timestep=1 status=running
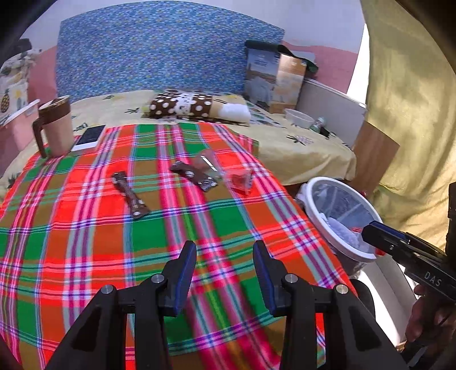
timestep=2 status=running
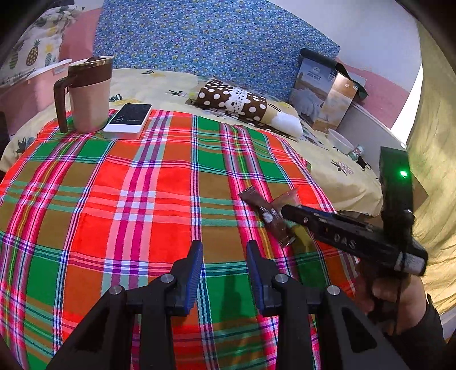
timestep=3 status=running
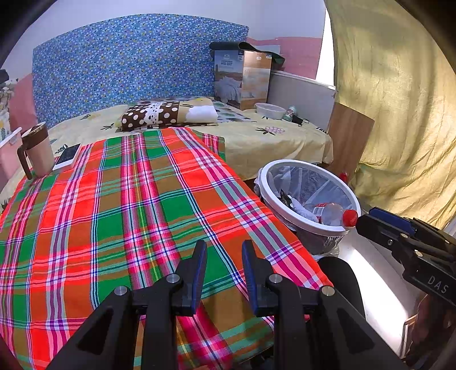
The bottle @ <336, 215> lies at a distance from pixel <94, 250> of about 15.3 inches.
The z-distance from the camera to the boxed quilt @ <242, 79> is 40.9 inches.
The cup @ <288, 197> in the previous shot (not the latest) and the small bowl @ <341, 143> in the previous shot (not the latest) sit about 41.2 inches from each other.
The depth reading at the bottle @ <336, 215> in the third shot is 10.8 inches.
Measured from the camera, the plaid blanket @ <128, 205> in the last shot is 9.6 inches away.
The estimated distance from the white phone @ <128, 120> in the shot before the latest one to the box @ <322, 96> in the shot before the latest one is 46.9 inches.
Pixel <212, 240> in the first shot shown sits 8.1 inches from the camera.
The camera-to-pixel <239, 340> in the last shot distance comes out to 4.7 inches.
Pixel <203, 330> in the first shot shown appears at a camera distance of 4.9 inches.
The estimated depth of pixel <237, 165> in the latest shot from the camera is 28.7 inches.
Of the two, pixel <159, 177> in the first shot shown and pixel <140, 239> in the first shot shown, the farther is pixel <159, 177> in the first shot shown.
